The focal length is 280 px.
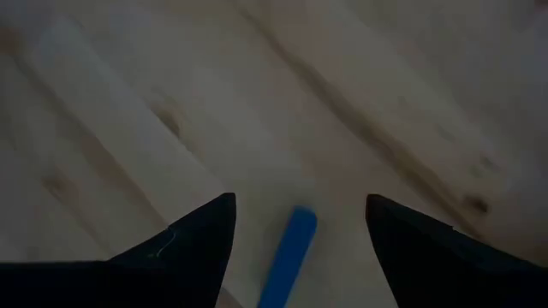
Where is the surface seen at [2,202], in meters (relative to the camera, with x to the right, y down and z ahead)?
(-0.207, 0.036, 0.208)

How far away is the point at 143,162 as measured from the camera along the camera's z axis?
195 mm

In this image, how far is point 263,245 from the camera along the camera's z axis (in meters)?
0.184

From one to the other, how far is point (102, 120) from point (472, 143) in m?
0.249

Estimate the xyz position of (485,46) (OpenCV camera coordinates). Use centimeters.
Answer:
(12.9, -6.7, 17.0)

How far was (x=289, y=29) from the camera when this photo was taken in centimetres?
18.5

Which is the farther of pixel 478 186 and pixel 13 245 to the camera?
pixel 13 245

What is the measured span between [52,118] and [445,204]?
27.9 cm

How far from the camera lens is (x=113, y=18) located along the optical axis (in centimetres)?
20.1

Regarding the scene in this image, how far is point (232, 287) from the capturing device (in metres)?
0.186

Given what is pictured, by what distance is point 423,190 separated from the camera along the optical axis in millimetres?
172

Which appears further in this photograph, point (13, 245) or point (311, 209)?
point (13, 245)

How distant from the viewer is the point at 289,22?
185 millimetres

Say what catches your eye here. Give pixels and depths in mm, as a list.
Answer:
- blue bar [289, 255]: 173 mm

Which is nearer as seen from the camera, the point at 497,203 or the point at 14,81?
the point at 497,203

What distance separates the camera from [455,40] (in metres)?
0.172

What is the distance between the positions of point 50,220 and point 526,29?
0.344 metres

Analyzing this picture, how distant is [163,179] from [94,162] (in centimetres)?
5.4
